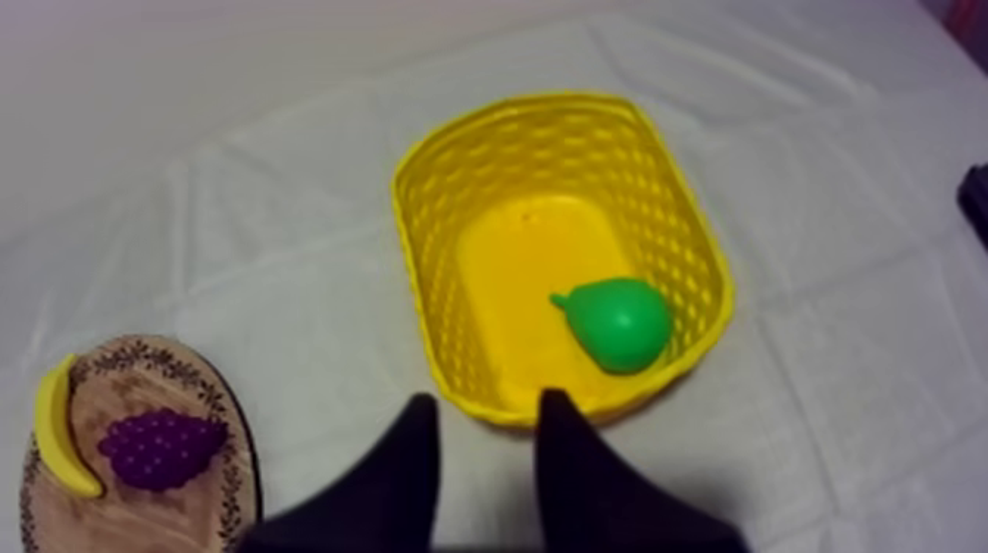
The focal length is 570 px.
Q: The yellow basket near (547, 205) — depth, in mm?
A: 463 millimeters.
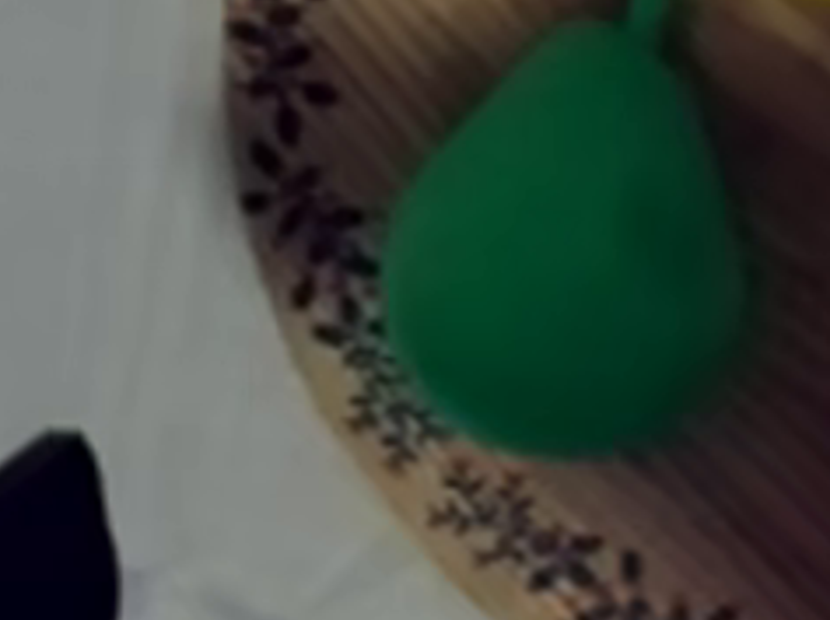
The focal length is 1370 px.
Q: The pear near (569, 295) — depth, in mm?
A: 224 millimeters.
